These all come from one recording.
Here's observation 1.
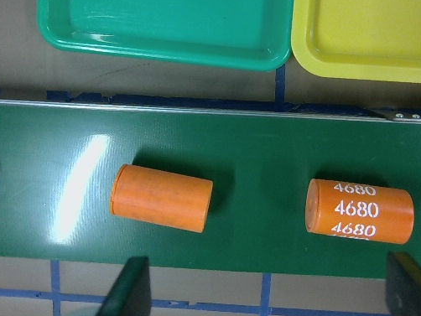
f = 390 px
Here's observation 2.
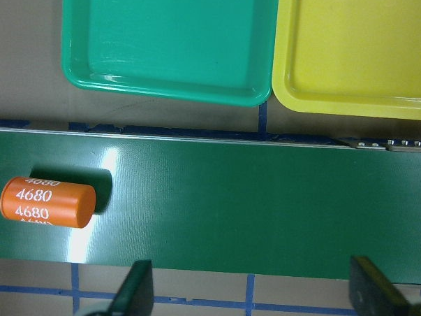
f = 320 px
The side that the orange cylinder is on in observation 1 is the right.
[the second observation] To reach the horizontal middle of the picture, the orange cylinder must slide right.
